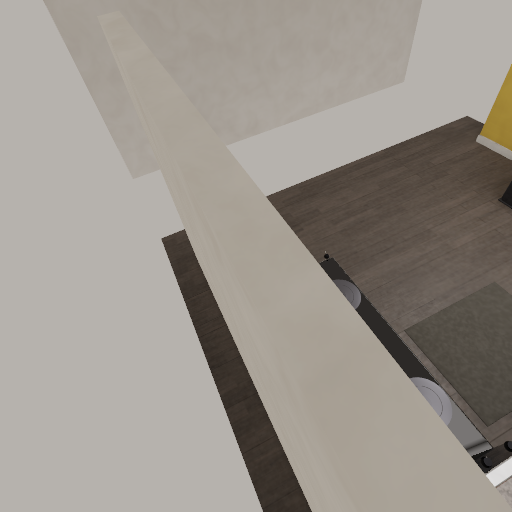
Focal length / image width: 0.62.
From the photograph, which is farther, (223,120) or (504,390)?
(223,120)

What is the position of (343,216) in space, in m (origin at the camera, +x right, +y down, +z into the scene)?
(1.333, -0.602, 4.898)

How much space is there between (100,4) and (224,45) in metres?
1.849

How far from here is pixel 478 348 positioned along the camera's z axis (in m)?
3.410

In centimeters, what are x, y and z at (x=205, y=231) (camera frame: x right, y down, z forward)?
(-17.5, -8.5, 111.4)

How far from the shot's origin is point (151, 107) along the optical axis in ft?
4.350

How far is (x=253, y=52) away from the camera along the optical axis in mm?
5558

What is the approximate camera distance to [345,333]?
60.7 centimetres

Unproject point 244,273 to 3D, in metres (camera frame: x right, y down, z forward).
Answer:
(-0.026, 0.039, 0.726)

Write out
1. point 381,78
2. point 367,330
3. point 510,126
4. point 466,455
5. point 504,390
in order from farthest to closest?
point 381,78 > point 510,126 > point 504,390 > point 367,330 > point 466,455

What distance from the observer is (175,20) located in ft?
15.702

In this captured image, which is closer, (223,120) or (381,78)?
(223,120)

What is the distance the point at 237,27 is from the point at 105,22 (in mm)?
3621

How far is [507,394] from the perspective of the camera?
3.105 metres

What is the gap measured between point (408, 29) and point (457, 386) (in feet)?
22.482

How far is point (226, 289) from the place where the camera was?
4.362ft

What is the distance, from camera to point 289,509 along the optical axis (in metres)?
2.763

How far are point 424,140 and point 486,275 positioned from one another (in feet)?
9.956

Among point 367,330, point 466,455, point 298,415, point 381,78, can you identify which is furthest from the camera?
point 381,78

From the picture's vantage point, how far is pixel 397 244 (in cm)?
443.7

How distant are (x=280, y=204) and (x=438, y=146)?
3.088m

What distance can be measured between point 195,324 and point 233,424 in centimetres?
126.2

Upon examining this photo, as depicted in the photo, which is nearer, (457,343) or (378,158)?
(457,343)
